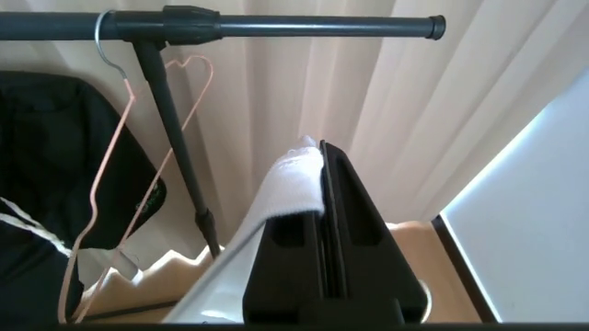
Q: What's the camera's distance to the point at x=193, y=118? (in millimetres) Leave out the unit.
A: 674
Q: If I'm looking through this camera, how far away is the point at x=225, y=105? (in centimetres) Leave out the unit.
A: 69.2
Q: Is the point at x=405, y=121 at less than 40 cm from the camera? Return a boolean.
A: False
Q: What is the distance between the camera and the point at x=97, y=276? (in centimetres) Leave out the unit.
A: 121.4
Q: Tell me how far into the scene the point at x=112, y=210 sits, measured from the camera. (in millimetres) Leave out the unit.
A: 642
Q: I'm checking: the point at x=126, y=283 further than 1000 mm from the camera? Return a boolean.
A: True
